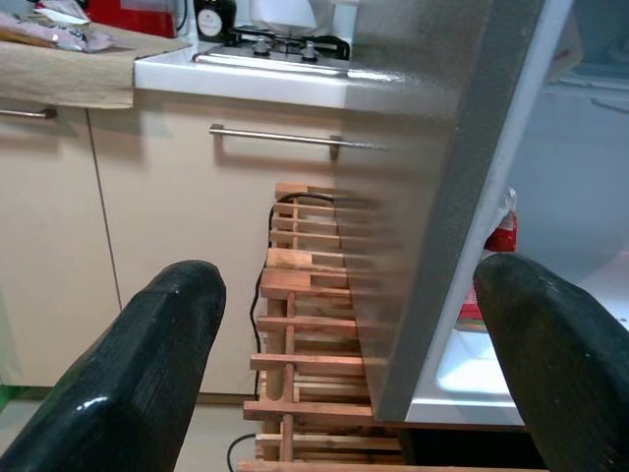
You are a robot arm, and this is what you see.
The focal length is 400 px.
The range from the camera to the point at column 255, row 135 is 582 mm.
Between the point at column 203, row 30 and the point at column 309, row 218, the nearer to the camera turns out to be the point at column 309, row 218.
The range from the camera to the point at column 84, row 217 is 660 mm.
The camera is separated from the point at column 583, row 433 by 64 mm.
